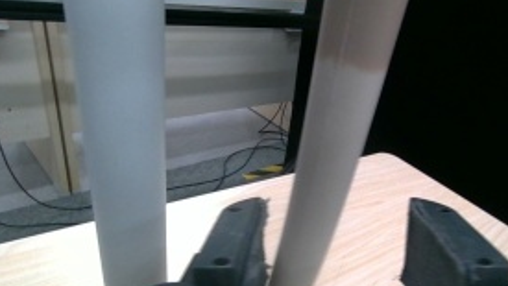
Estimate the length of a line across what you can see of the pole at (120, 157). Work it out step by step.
Real size ≈ 1.9 cm
Edge pixels: (83, 159), (164, 156)
Apparent size = √((164 - 83)² + (159 - 156)²) = 81 px
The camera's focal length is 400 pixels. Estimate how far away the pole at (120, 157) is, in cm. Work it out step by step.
Depth = focal length · real size / apparent size = 400 · 1.9 / 81 = 9.4 cm
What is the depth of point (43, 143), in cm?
122.9
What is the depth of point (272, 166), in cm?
184.5
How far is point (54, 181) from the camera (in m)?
1.301
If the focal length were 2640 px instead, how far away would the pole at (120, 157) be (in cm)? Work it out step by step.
Depth = focal length · real size / apparent size = 2640 · 1.9 / 81 = 61.9 cm
